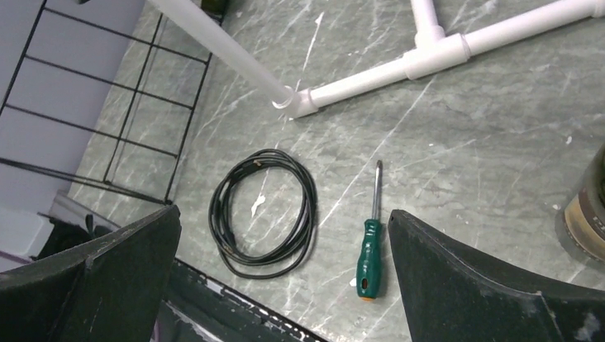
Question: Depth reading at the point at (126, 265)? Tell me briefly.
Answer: The depth is 103 millimetres.

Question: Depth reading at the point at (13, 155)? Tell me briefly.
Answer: Close to 694 millimetres.

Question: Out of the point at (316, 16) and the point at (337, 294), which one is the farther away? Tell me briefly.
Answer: the point at (316, 16)

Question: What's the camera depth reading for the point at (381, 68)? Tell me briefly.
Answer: Maybe 443 millimetres.

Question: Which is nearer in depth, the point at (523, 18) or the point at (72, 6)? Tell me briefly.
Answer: Closer: the point at (523, 18)

